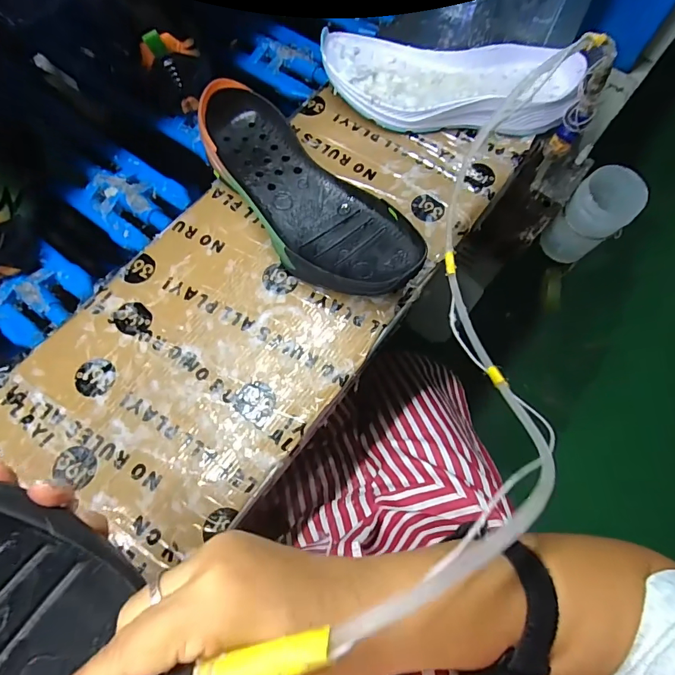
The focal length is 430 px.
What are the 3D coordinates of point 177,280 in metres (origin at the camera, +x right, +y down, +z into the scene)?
(-0.152, -0.054, 0.405)

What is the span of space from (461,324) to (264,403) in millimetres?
187

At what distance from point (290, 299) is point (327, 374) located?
8.0cm

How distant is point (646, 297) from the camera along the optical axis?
1.407 metres

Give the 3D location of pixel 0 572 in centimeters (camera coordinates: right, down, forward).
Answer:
(-15.3, 10.7, 19.4)

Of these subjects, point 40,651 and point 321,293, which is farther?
point 321,293

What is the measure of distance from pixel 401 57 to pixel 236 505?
497 mm

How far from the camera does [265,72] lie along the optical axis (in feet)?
1.810

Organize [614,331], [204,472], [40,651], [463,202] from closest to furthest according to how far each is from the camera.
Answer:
[40,651] → [204,472] → [463,202] → [614,331]

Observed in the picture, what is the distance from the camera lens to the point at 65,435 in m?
0.355

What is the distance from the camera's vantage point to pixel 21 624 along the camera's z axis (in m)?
0.196

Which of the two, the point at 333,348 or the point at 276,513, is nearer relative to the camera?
the point at 333,348

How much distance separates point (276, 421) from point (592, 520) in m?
1.511

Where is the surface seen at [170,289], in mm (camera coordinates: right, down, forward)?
(-157, -46, 402)

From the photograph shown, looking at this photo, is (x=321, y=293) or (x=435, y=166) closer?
(x=321, y=293)

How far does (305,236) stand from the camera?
0.403 meters

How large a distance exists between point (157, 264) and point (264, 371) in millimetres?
151

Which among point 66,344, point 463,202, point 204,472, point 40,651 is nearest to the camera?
point 40,651

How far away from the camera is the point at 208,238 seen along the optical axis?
419 mm

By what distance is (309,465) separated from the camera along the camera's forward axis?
0.558 metres

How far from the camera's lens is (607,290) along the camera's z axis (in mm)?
1450

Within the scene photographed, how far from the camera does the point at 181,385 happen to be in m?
0.370

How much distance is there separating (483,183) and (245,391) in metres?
0.324
